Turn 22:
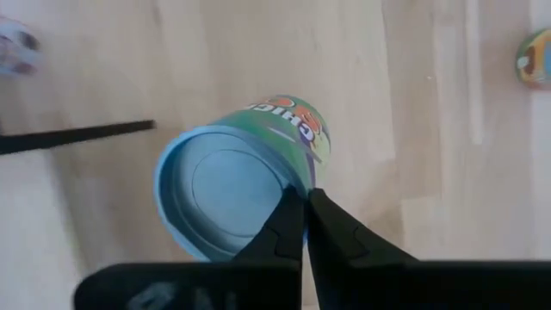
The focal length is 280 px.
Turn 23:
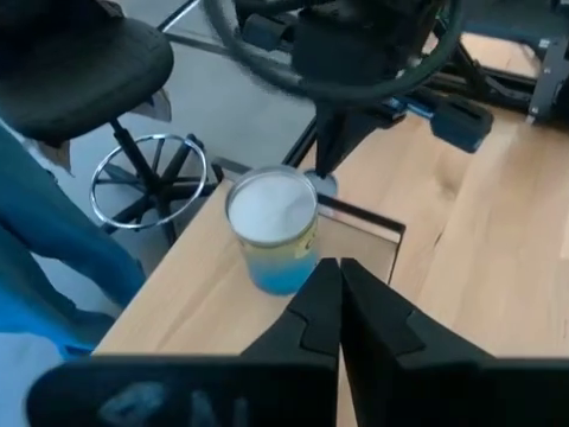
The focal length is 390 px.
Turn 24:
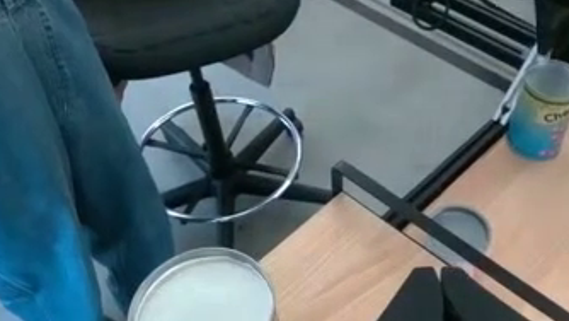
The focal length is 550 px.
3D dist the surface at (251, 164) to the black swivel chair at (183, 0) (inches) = 23
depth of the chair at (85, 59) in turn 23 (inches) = 40
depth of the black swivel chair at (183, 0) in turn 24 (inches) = 43
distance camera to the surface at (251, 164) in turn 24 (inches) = 62
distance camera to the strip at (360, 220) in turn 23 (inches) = 14
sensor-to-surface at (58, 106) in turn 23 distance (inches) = 37
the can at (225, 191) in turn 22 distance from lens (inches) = 5
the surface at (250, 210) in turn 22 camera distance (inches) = 5
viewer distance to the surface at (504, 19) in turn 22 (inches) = 11
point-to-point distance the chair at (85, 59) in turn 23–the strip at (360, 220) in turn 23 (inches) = 38
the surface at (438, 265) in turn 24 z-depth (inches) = 15
